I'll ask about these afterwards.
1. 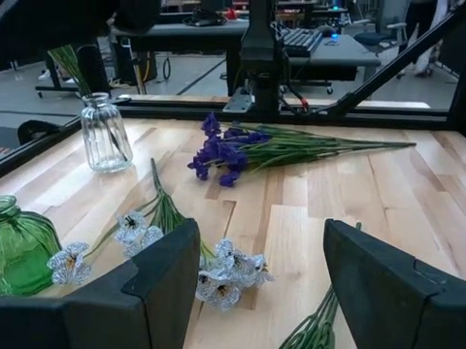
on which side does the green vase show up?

Left

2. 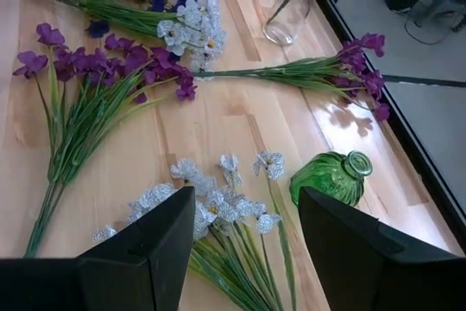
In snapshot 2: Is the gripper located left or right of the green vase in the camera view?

Left

